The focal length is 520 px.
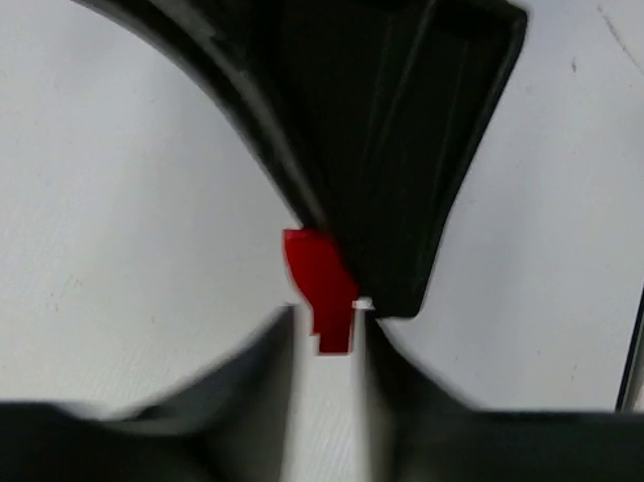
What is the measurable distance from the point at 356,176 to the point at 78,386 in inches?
11.87

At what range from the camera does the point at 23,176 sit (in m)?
0.37

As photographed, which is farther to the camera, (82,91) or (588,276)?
(82,91)

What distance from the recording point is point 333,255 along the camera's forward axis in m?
0.13

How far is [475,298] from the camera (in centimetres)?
35.4

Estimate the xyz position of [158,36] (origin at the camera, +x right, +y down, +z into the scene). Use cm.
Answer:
(-3.8, -4.8, 12.4)

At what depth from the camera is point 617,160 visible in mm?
372

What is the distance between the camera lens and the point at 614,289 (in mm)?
354

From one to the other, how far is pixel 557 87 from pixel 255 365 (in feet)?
1.22

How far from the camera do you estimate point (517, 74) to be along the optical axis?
0.39 meters

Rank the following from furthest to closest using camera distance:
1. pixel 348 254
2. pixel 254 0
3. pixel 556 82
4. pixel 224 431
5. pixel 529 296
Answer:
pixel 556 82 → pixel 529 296 → pixel 348 254 → pixel 254 0 → pixel 224 431

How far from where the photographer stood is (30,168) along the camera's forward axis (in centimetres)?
37.5

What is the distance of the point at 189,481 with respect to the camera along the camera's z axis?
5.6 centimetres

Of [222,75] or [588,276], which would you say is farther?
[588,276]

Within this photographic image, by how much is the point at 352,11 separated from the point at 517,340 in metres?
0.29

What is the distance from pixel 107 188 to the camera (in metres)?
0.37

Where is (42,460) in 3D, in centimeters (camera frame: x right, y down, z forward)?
(-1.9, 1.5, 3.6)

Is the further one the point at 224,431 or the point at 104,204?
the point at 104,204

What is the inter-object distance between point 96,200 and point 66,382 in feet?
0.41

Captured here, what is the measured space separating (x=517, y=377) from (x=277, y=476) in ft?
0.87

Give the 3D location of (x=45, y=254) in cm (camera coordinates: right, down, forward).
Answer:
(-19.0, 0.9, 36.3)

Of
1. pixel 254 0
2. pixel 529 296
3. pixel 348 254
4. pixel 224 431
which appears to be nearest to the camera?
pixel 224 431

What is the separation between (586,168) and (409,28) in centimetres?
31.2
